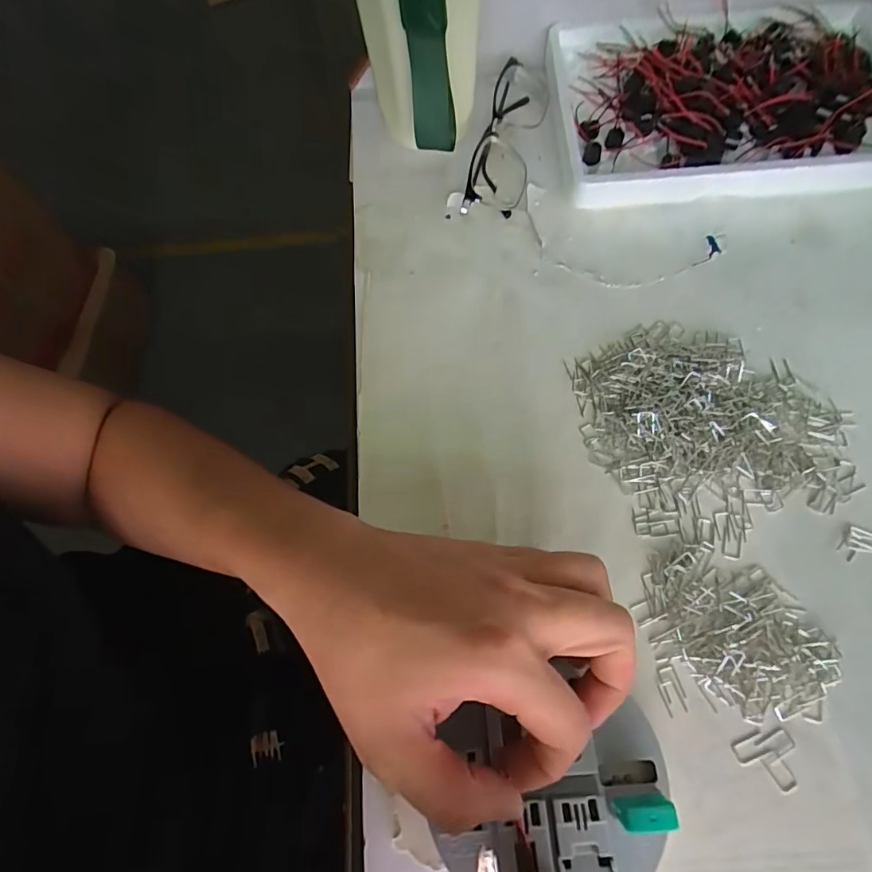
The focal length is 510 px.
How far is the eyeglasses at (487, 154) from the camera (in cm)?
37.4
